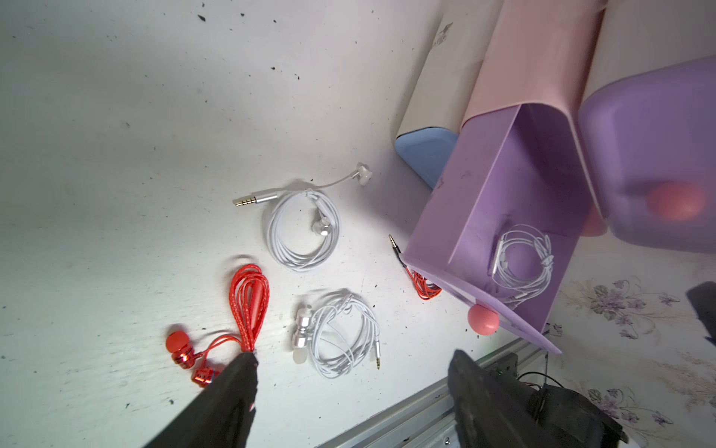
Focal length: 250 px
From where the picture was taken, point <212, 275> is about 18 cm away.
Of point <220, 409> and point <68, 85>, the more distant from the viewpoint is point <68, 85>.
Point <248, 226> is at a depth of 19 cm.
Between point <364, 46> and point <184, 293>, the greater distance from the camera belongs to point <364, 46>.
